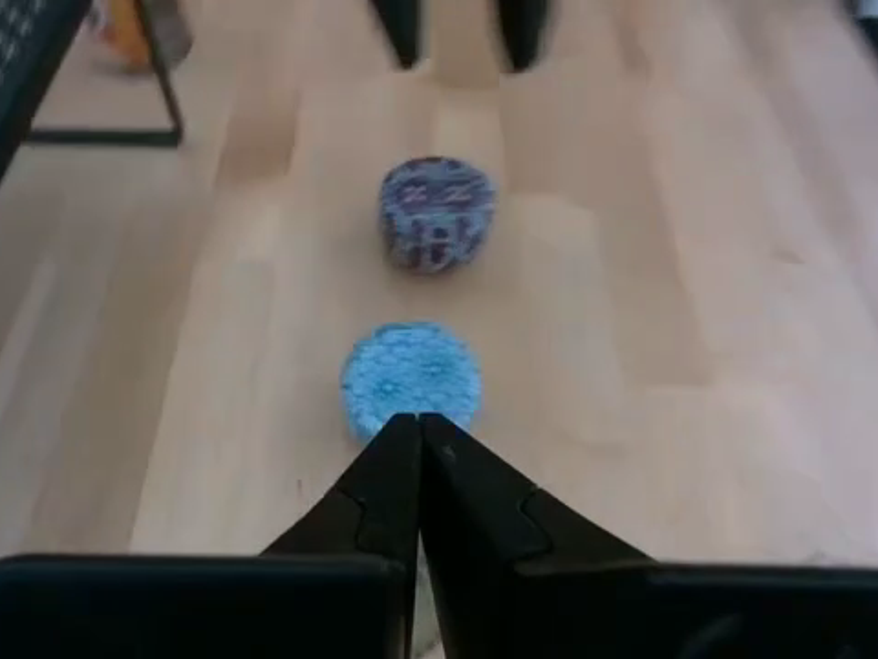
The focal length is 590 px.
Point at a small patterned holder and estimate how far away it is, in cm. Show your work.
Location: (436, 191)
Edges: (437, 158), (437, 271)
Apparent size = 271 − 158 = 113 px
Actual size ≈ 6.4 cm
Depth = focal length × actual size / apparent size = 590 × 6.4 / 113 = 33.4 cm
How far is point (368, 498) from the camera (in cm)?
7.1
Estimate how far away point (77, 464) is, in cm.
28.4
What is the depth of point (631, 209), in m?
0.363
